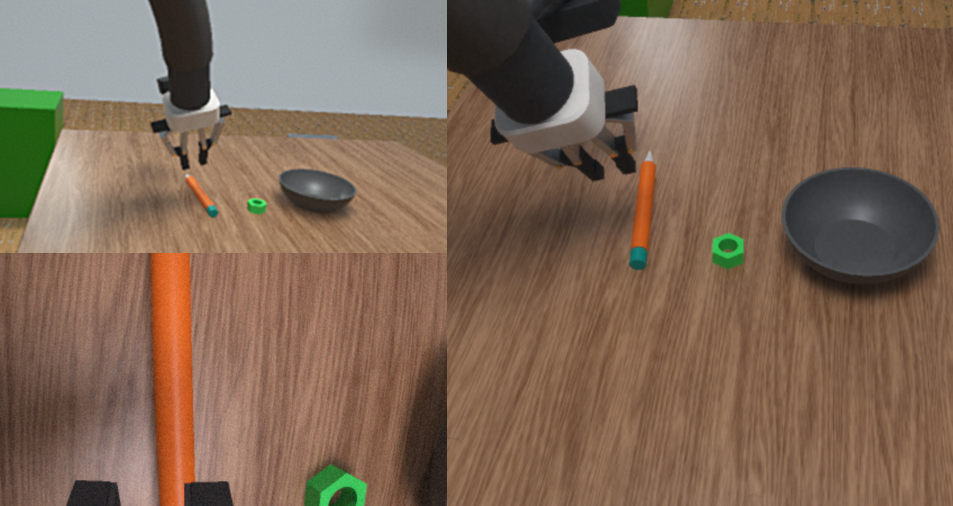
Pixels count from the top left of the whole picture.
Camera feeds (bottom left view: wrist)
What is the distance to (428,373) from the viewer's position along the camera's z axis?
0.213m

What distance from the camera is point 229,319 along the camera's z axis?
172 mm

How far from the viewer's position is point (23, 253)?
0.142 metres

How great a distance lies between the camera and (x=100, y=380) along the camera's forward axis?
0.522ft

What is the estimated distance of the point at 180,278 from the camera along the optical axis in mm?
149

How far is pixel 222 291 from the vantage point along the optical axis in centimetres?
17.0

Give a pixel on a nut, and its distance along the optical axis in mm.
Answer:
[343,505], 198 mm

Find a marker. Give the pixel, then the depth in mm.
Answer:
(172, 376), 153 mm
